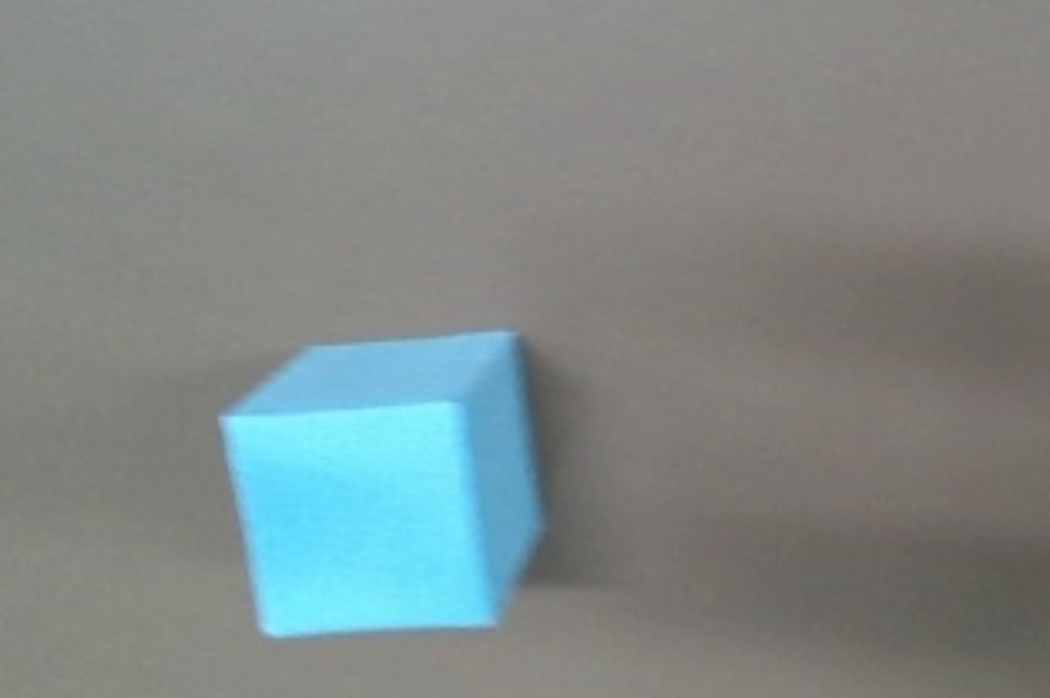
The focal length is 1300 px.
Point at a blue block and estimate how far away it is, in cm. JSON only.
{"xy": [384, 484], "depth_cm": 30.9}
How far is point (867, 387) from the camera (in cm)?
36.1
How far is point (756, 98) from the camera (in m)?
0.342
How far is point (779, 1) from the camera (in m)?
0.335
